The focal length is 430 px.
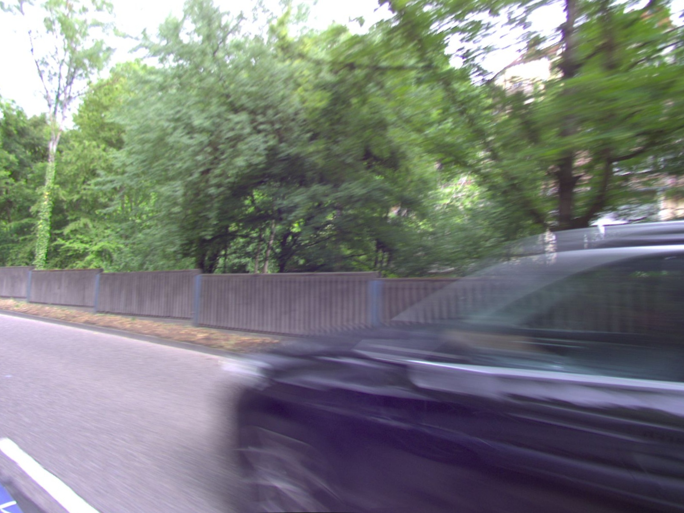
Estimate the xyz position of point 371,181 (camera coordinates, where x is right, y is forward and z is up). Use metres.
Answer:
(0.59, 8.74, 1.49)

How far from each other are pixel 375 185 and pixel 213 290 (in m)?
3.73

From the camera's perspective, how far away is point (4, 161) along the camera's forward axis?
84.6 ft

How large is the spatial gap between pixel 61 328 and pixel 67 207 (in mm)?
18577

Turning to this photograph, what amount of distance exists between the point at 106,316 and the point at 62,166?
20.0 meters

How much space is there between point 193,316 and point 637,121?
7.24 m

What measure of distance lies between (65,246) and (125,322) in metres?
17.3

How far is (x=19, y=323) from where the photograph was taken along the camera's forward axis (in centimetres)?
1042

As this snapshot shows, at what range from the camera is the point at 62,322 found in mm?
9950

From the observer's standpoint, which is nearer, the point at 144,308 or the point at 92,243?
the point at 144,308

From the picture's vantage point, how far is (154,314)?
8.77 meters

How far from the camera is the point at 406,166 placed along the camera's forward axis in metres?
14.4

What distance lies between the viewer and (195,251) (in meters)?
13.3

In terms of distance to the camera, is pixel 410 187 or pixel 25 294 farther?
pixel 25 294

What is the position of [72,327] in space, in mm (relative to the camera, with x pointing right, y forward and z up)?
(-6344, 9585, -1627)

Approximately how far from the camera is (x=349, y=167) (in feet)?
32.9

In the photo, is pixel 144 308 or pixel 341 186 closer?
pixel 144 308

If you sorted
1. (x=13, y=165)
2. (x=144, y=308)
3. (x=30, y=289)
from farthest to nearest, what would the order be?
1. (x=13, y=165)
2. (x=30, y=289)
3. (x=144, y=308)

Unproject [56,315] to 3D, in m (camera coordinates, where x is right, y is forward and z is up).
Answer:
(-7.53, 10.73, -1.51)

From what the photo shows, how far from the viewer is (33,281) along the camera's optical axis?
12170 mm

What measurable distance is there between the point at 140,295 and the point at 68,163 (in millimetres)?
19177

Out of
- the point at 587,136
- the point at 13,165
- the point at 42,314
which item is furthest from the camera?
the point at 13,165

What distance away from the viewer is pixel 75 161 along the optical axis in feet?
70.9
